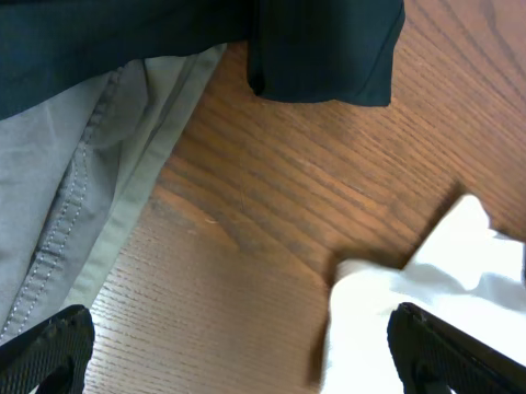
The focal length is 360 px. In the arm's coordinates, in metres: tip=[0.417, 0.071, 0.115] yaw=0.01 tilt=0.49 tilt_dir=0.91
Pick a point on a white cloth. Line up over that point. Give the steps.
White cloth: pixel (460, 279)
Spot straight below the gripper: (175, 237)
Error right in the picture: about 0.217 m
Error up in the picture: about -0.042 m
Picture right, in the arm's axes = (cos(yaw), sin(yaw)) = (cos(0.01), sin(0.01)) = (1.000, 0.010)
Picture up, in the arm's axes = (-sin(yaw), cos(yaw)) = (-0.010, 1.000)
Move = error right * picture right + error up * picture up = 0.217 * (1.000, 0.010) + (-0.042) * (-0.010, 1.000) = (0.217, -0.040) m
Target = tip + move = (0.417, 0.071) + (0.217, -0.040) = (0.634, 0.031) m
Length of the move = sqrt(0.217^2 + (-0.040)^2) = 0.221 m
Lined up already (within 0.02 m)? 0.221 >= 0.02, so no
